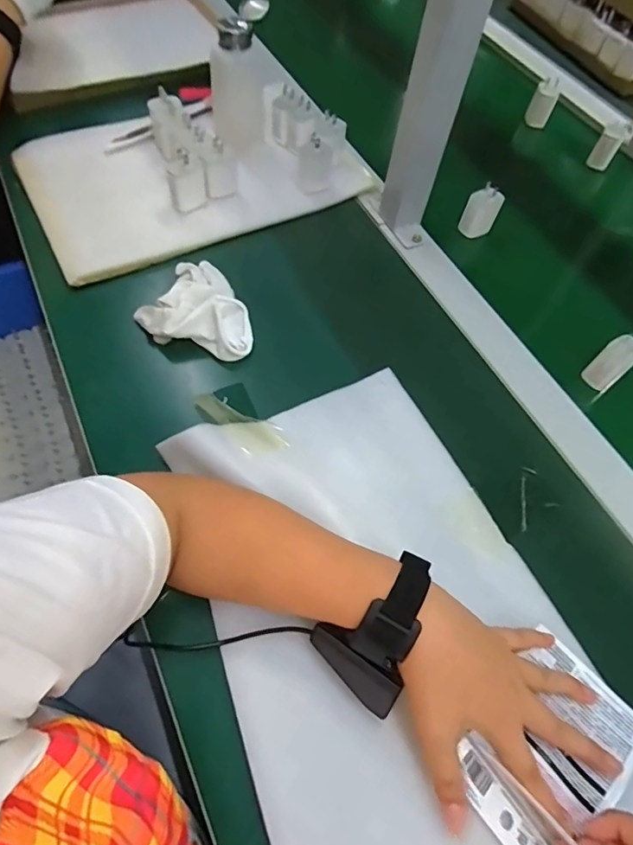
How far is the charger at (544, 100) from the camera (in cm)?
76.6
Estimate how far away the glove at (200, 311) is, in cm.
51.7
